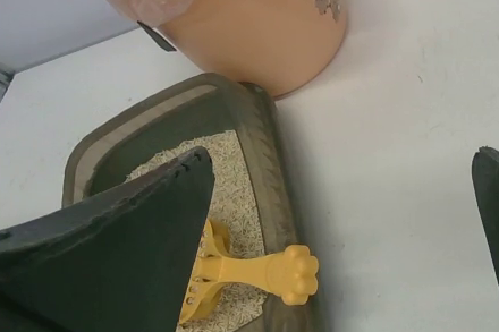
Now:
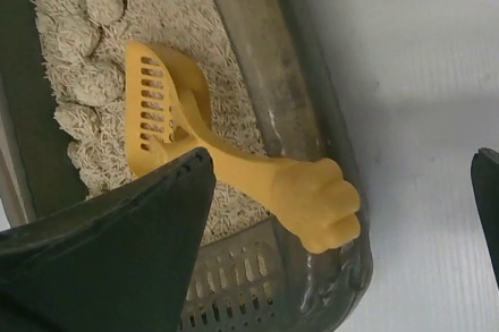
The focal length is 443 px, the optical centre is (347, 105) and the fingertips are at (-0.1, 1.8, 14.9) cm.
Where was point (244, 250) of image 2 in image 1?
out of view
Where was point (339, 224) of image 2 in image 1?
[306, 277]
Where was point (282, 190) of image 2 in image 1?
[272, 267]
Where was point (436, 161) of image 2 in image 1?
[382, 296]
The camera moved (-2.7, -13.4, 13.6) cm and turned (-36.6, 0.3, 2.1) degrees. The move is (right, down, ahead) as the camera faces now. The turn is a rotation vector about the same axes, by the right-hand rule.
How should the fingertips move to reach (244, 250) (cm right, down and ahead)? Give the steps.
Match in image 1: out of view, so can't triangulate
Depth ≈ 25.0 cm
Right of the camera = (x - centre x) * depth / focal length = (244 - 347) * 25.0 / 443 = -5.8 cm
Down from the camera = (y - centre y) * depth / focal length = (250 - 105) * 25.0 / 443 = 8.2 cm
From the fingertips = (right, down, depth) - fingertips = (-5.8, 8.2, 25.0) - (-0.1, 1.8, 14.9) = (-5.7, 6.4, 10.1) cm
Would closing now pinch that exact spot? no
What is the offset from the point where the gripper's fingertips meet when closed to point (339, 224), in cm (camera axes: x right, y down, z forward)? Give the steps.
Match in image 1: (306, 277)
Lens distortion: small
With the camera's turn undone = (306, 277) rotated by (36.6, -0.3, -2.1) degrees = (306, -15)
Shift in y = -15 - 224 = -239 px
Pixels from centre = -15 - 105 = -120 px
Depth = (focal length * move down - pixels from centre * move ahead) / shift = (443 * (-13.4) - (-120) * 13.6) / (-239) = (-5936.2 - (-1632)) / (-239) = -4304.2 / (-239) = 18.0 cm
Right of the camera = (x - centre x) * depth / focal length = (339 - 347) * 18.0 / 443 = -0.3 cm
Down from the camera = (y - centre y) * depth / focal length = (224 - 105) * 18.0 / 443 = 4.8 cm
From the fingertips = (right, down, depth) - fingertips = (-0.3, 4.8, 18.0) - (-0.1, 1.8, 14.9) = (-0.2, 3.0, 3.1) cm
Would closing now pinch that exact spot? no
